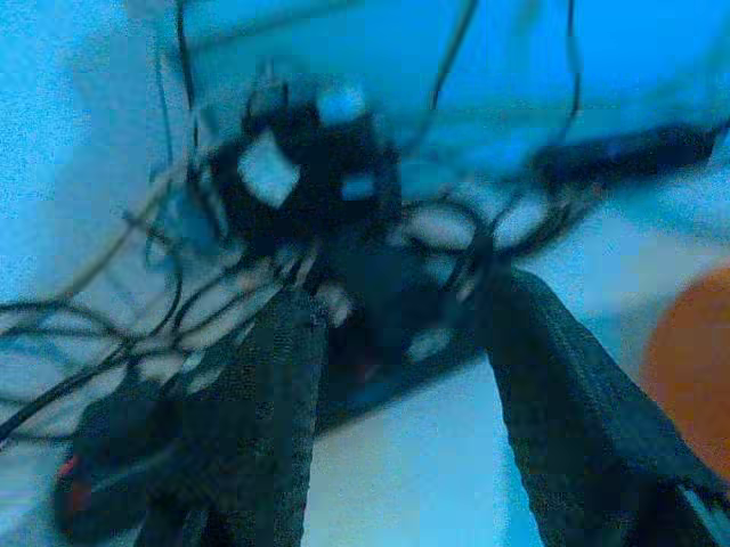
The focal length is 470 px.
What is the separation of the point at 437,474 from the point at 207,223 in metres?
0.338

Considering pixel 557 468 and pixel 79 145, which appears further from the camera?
pixel 79 145

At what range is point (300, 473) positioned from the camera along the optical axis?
0.078m

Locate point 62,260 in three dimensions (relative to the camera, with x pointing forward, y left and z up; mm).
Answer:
(356, 237, 12)

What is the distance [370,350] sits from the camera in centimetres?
25.2

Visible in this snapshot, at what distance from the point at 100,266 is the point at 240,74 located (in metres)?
0.226

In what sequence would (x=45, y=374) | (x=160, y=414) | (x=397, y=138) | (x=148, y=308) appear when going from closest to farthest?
(x=160, y=414)
(x=45, y=374)
(x=148, y=308)
(x=397, y=138)

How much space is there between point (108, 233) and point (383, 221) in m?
0.237

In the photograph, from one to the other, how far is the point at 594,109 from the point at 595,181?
0.310 feet

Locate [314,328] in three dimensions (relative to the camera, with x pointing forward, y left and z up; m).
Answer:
(0.094, 0.011, -0.011)

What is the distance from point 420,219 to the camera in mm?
388

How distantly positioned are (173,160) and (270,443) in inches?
17.33

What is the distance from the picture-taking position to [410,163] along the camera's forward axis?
0.482 meters

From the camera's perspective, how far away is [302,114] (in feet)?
1.271

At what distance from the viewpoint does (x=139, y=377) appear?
26.5 cm

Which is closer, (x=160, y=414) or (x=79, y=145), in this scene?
(x=160, y=414)

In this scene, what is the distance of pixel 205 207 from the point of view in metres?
0.448

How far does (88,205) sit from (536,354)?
40.3 centimetres

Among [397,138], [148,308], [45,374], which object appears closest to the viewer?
[45,374]

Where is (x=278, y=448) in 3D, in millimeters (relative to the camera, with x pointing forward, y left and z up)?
(67, 13, -25)

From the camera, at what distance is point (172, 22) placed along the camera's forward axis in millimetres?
430

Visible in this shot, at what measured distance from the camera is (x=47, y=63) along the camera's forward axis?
35.4cm

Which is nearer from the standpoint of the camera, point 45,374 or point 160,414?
point 160,414
